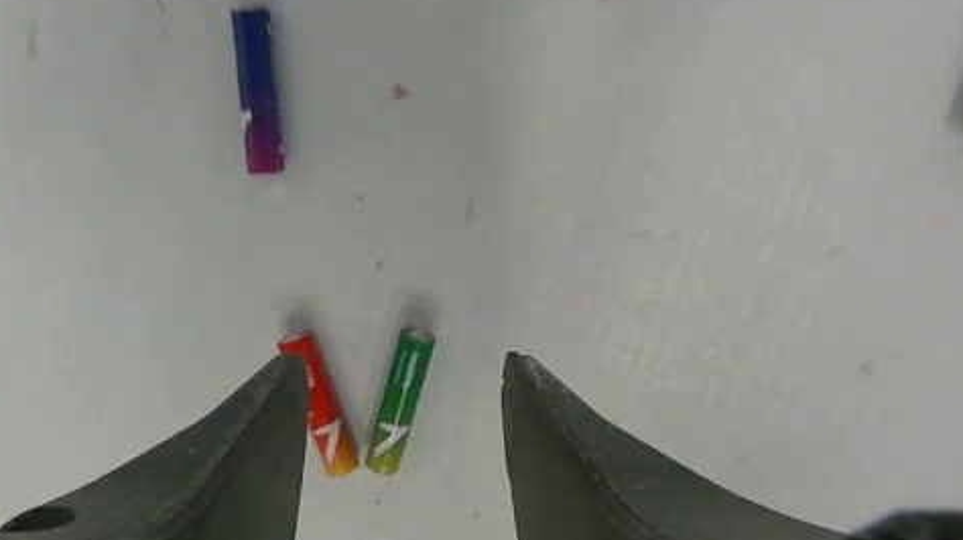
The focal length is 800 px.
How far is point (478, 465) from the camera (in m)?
0.233
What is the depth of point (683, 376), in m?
0.218
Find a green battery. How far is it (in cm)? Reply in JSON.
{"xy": [411, 358], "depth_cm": 22.1}
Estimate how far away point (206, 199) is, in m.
0.225
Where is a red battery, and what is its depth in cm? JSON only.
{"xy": [330, 435], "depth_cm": 22.8}
